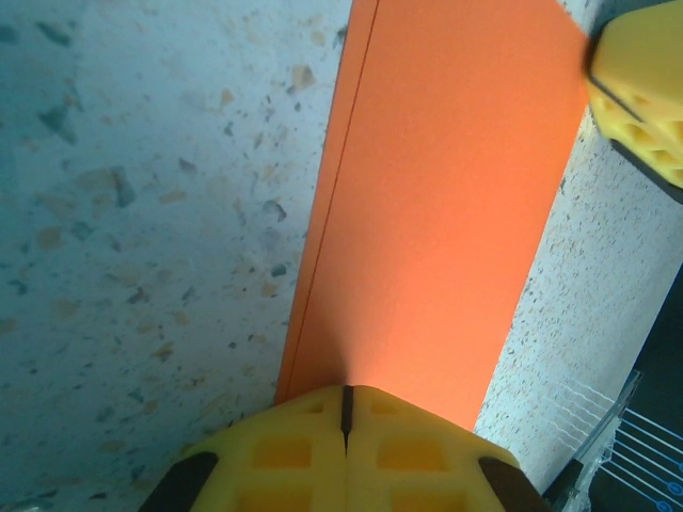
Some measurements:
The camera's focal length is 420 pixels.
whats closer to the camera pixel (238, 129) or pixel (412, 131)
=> Pixel (238, 129).
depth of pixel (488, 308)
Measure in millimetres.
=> Approx. 132 mm.
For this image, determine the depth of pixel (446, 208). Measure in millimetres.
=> Approx. 95 mm.
